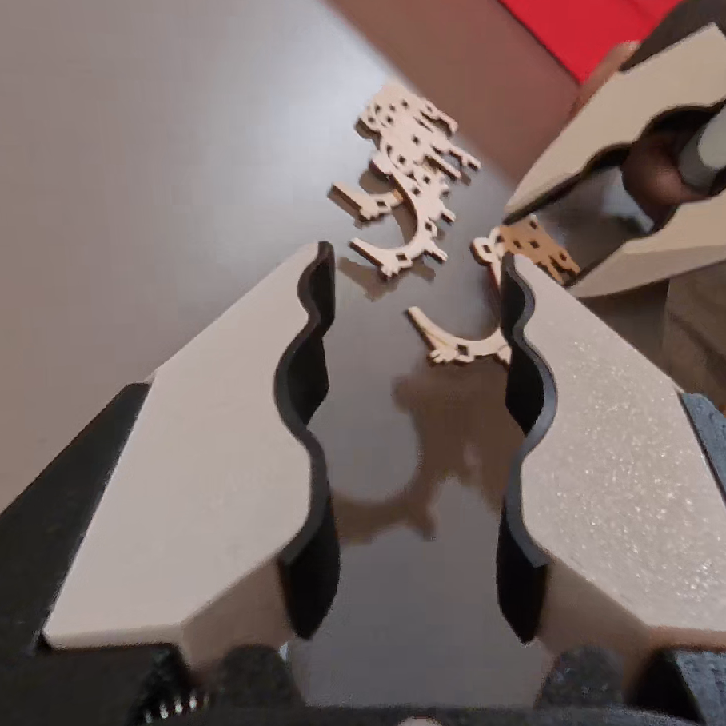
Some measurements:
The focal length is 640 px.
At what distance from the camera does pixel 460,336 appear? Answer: 8.7 inches.
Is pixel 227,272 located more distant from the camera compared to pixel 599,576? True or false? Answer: True.
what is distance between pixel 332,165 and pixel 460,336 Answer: 3.0 inches.
